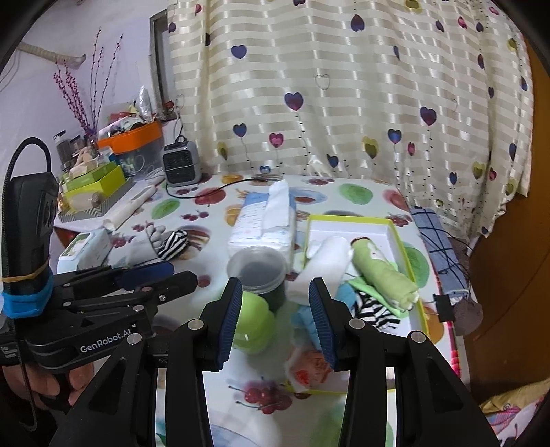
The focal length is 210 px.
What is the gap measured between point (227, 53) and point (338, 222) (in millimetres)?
597

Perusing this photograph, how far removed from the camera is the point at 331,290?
0.194 m

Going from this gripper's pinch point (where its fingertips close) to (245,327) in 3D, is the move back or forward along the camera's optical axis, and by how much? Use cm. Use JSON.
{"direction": "forward", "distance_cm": 5.0}

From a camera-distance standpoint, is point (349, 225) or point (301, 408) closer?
point (301, 408)

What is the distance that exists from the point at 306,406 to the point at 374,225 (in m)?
0.305

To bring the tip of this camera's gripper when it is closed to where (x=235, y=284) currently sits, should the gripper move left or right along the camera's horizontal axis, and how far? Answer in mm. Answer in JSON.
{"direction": "left", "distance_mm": 22}

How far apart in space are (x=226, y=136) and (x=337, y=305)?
2.258 feet

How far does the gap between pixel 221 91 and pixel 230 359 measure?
70.4cm

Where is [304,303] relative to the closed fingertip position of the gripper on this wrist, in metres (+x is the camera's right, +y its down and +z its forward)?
(0.028, 0.031, 0.058)

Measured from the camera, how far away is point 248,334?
175 millimetres

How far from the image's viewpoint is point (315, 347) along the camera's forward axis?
6.99 inches

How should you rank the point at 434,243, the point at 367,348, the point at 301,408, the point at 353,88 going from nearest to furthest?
the point at 367,348, the point at 301,408, the point at 353,88, the point at 434,243

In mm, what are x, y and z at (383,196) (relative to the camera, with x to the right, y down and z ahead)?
(263, -81, 456)

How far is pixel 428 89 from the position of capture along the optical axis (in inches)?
16.55

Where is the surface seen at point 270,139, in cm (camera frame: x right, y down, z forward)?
(-1.1, -29.7, 64.2)

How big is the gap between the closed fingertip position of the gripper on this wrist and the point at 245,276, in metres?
0.107

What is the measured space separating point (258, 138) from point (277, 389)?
2.164 feet

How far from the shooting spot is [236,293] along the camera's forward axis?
0.108 metres

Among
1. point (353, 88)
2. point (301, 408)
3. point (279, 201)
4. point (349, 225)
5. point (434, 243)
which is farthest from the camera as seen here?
point (434, 243)

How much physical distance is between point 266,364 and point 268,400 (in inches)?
1.70

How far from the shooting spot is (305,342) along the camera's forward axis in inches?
7.08

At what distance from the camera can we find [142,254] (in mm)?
317

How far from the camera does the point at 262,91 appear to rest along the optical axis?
562 millimetres

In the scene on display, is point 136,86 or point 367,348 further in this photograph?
point 136,86

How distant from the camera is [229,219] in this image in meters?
0.431

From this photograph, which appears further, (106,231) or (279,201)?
(106,231)

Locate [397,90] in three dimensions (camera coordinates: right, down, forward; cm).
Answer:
(35.9, -40.7, 43.6)
